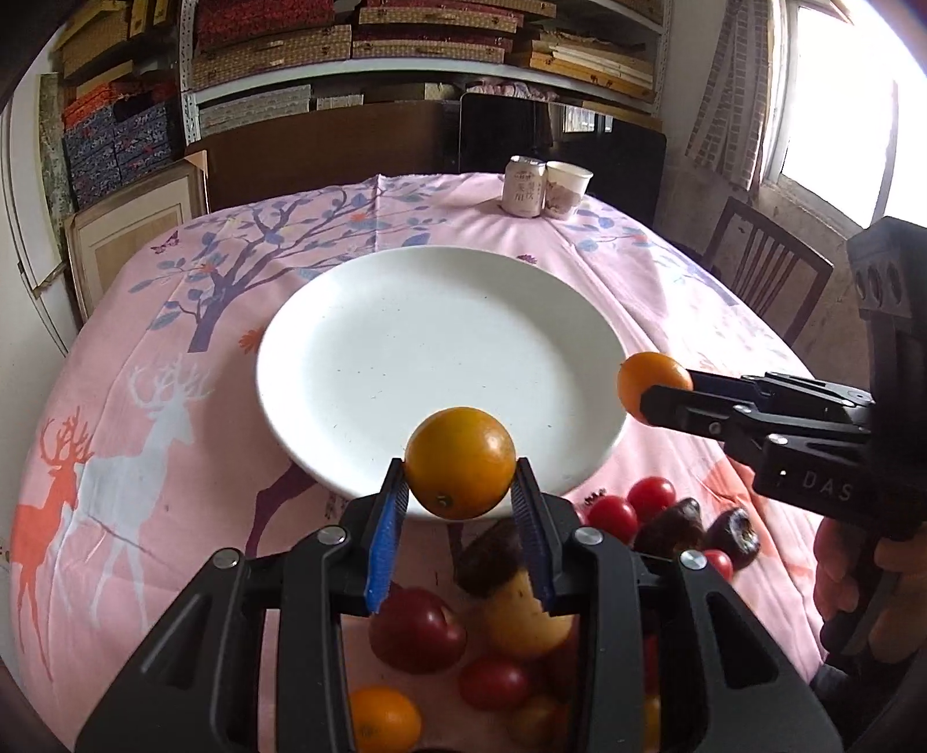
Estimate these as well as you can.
the small orange at (459, 458) width estimate (cm): 3.7
the red apple at (418, 629)–the small orange at (459, 458) distance (cm): 7.5
which nearer the white plate at (360, 348) vs the red apple at (418, 629): red apple
dist the white plate at (360, 348) to the drink can at (525, 187) (cm): 37.8
shallower of the small orange at (459, 458) and the drink can at (525, 187): small orange
